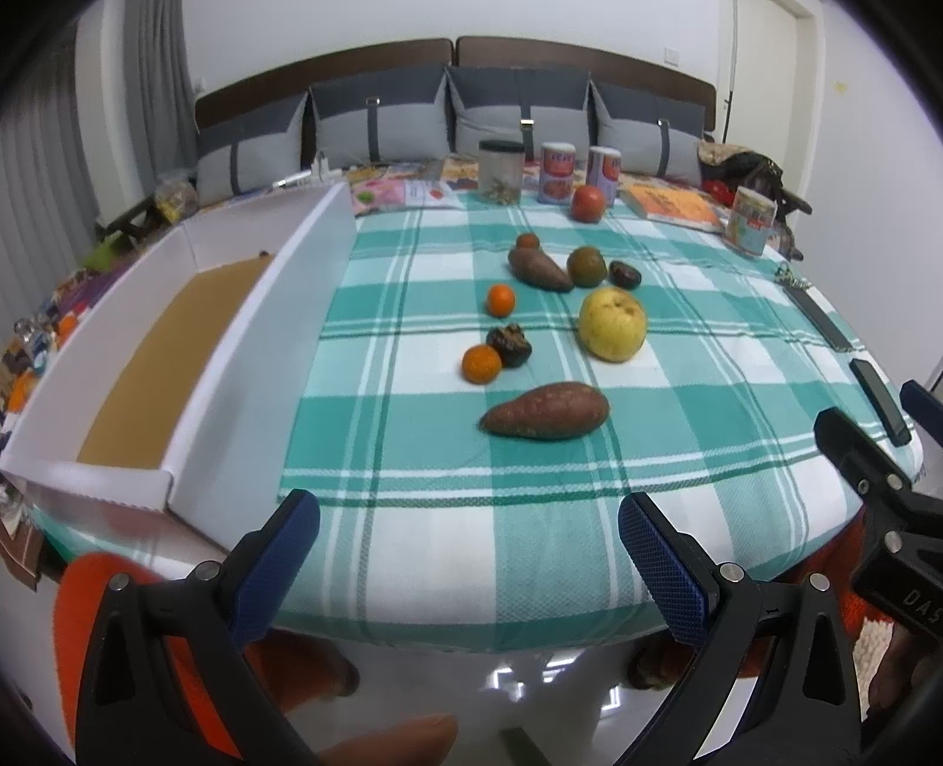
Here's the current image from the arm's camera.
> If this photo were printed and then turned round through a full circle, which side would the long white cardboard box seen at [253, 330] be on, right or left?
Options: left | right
left
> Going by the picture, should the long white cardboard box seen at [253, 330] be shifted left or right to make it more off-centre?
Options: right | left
left
